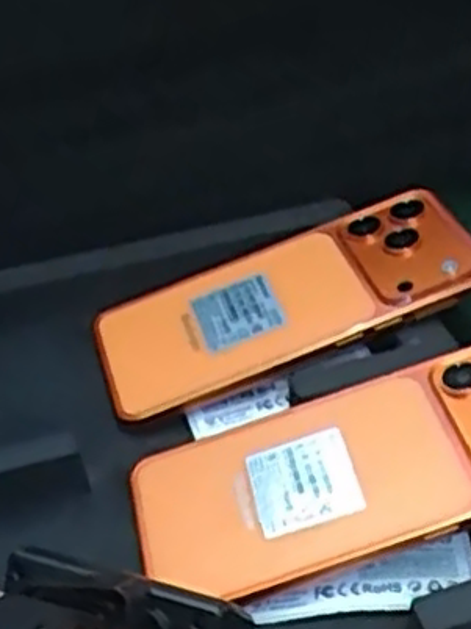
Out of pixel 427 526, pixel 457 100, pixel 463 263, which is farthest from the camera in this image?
pixel 457 100

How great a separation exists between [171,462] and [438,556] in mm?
104

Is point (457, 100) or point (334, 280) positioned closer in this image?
point (334, 280)

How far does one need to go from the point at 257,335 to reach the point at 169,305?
0.050 metres

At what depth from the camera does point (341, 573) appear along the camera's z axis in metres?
0.318

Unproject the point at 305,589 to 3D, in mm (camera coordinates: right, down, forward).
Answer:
(23, 91, 318)

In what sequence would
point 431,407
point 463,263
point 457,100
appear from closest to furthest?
point 431,407, point 463,263, point 457,100

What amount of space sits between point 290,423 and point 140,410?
0.217 ft

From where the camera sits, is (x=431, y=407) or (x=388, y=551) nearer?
(x=388, y=551)

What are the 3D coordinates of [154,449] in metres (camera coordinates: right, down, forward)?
(-0.032, 0.053, 0.384)

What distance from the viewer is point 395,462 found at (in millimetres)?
338

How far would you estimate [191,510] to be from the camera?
34.2 cm

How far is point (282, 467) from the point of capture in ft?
1.142

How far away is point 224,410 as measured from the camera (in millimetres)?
398

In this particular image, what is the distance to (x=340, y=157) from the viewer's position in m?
0.514

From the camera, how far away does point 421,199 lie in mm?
443

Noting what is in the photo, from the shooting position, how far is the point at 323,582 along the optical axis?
1.045 feet

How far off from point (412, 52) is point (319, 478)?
295 millimetres

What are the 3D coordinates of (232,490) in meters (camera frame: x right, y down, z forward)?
(-0.001, 0.062, 0.344)

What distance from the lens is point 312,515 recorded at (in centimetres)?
32.7

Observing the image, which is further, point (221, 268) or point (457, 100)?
point (457, 100)

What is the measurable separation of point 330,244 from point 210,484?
13.9 cm

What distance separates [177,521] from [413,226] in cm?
17.3
